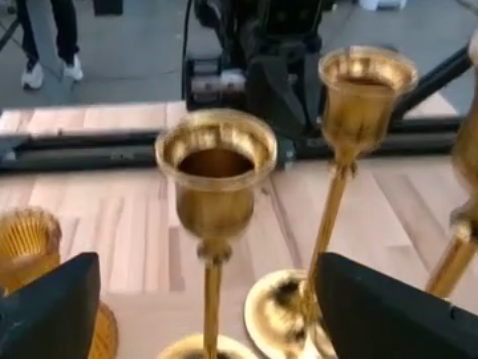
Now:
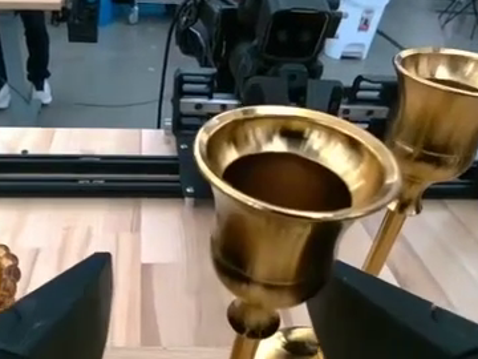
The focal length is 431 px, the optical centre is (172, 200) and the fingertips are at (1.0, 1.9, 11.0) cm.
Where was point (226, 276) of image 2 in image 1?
[188, 228]
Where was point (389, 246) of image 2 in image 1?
[342, 205]
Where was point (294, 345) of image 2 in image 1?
[280, 284]
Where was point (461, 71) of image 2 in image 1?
[369, 69]
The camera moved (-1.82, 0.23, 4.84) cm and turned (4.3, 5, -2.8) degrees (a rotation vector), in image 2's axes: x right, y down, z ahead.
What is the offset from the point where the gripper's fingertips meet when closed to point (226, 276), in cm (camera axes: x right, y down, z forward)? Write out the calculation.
In image 1: (188, 228)
Lens distortion: small
Without the rotation = (188, 228) rotated by (-4.3, -5, 2.8) degrees = (148, 261)
Parallax in x = 148 - 226 = -78 px
Pixels from centre = 148 - 172 = -24 px
Depth = (focal length × move right - pixels from centre × move ahead) / parallax = (431 × (-1.82) - (-24) × 4.84) / (-78) = (-784.42 - (-116.16)) / (-78) = -668.26 / (-78) = 8.6 cm
Right of the camera = (x - centre x) × depth / focal length = (226 - 172) × 8.6 / 431 = 1.1 cm
Down from the camera = (y - centre y) × depth / focal length = (276 - 200) × 8.6 / 431 = 1.5 cm
Offset = (right, down, depth) - fingertips = (1.1, 1.5, 8.6) - (1.0, 1.9, 11.0) = (0.1, -0.4, -2.4) cm
Would the fingertips close on that exact spot? maybe
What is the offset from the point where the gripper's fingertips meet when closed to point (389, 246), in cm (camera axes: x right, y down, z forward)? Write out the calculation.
In image 1: (342, 205)
Lens distortion: small
Without the rotation = (342, 205) rotated by (-4.3, -5, 2.8) degrees = (299, 244)
Parallax in x = 299 - 389 = -90 px
Pixels from centre = 299 - 172 = 127 px
Depth = (focal length × move right - pixels from centre × move ahead) / parallax = (431 × (-1.82) - 127 × 4.84) / (-90) = (-784.42 - 614.68) / (-90) = -1399.1 / (-90) = 15.5 cm
Right of the camera = (x - centre x) × depth / focal length = (389 - 172) × 15.5 / 431 = 7.8 cm
Down from the camera = (y - centre y) × depth / focal length = (246 - 200) × 15.5 / 431 = 1.7 cm
Offset = (right, down, depth) - fingertips = (7.8, 1.7, 15.5) - (1.0, 1.9, 11.0) = (6.8, -0.2, 4.5) cm
Would the fingertips close on that exact spot? no
